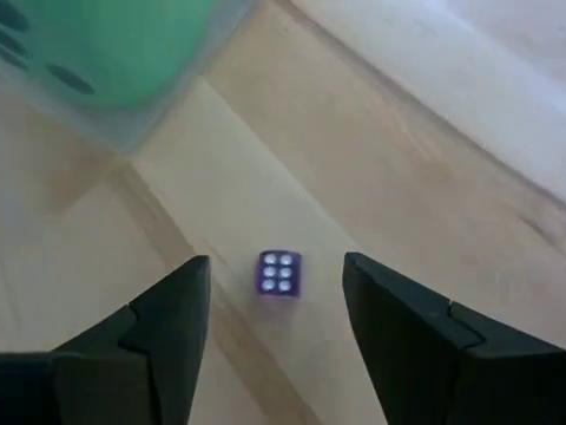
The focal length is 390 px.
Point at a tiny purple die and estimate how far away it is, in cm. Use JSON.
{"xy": [277, 270], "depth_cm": 12.4}
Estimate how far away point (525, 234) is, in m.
0.120
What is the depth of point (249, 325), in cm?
12.7
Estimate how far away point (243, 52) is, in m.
0.160
